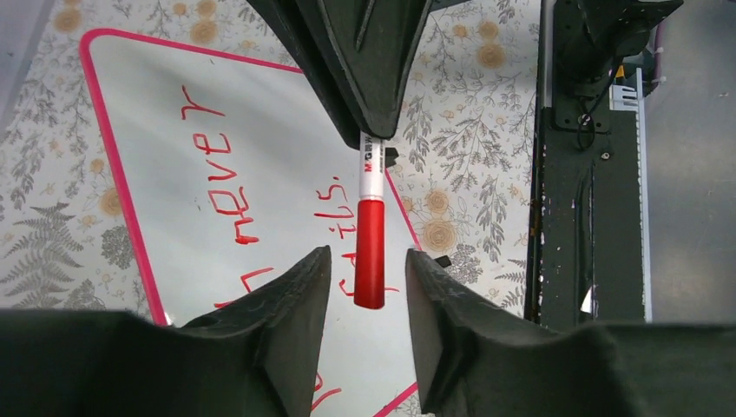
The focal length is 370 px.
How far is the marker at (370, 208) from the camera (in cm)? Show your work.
Actual span ~ 6.7 cm
Endpoints: (370, 136), (370, 308)
Apparent span = 308 - 136 = 172 px
Distance = focal length * actual span / apparent span = 370 * 6.7 / 172 = 14.4 cm
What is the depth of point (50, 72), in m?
0.519
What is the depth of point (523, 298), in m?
0.439
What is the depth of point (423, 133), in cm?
48.8
